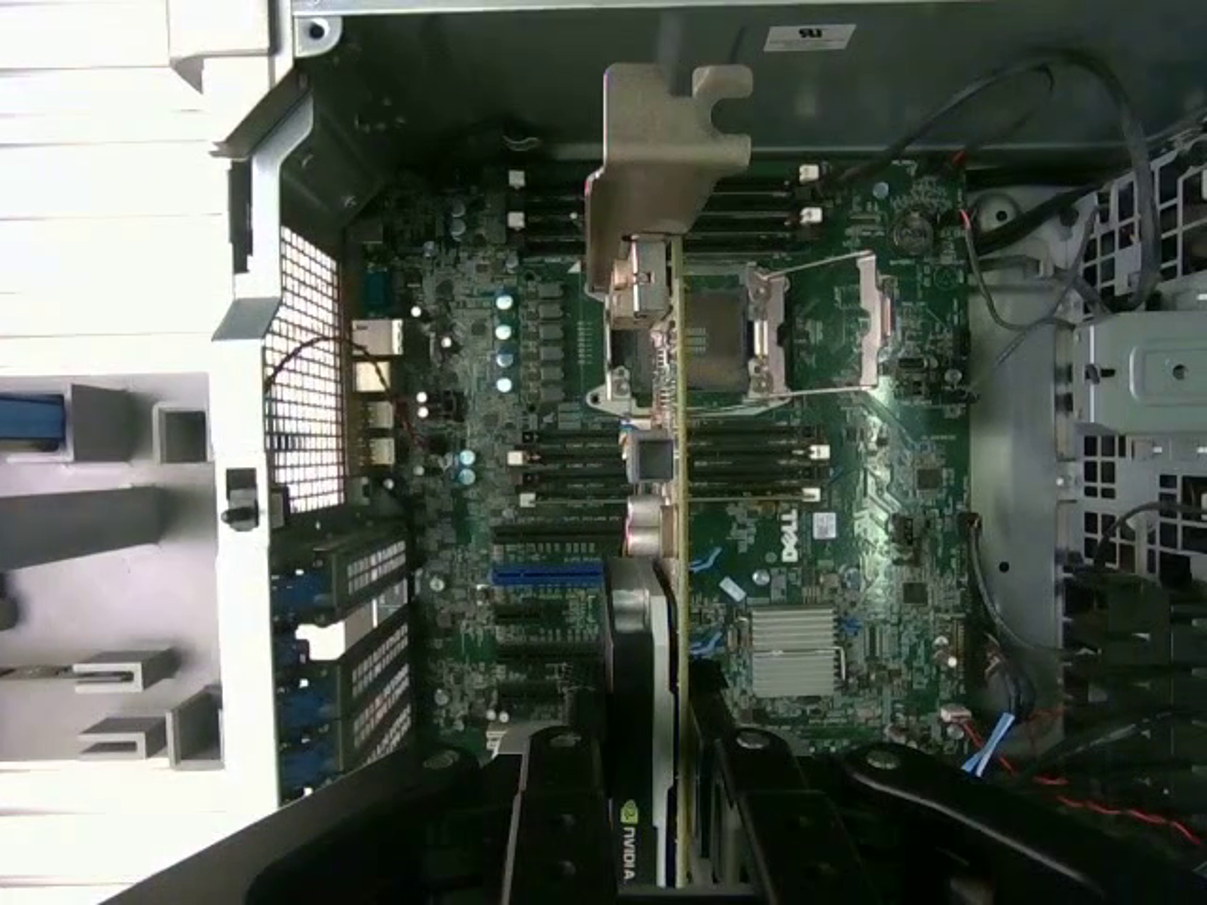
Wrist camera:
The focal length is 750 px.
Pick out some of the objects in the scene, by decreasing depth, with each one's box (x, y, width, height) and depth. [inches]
- black cable: [975, 183, 126, 73]; 15.3 in
- black cable: [962, 207, 143, 129]; 15.1 in
- green motherboard: [355, 162, 614, 590]; 15.0 in
- silver heat sink: [751, 607, 94, 91]; 14.8 in
- black cable: [1041, 51, 119, 260]; 11.6 in
- black cable: [834, 58, 220, 127]; 11.0 in

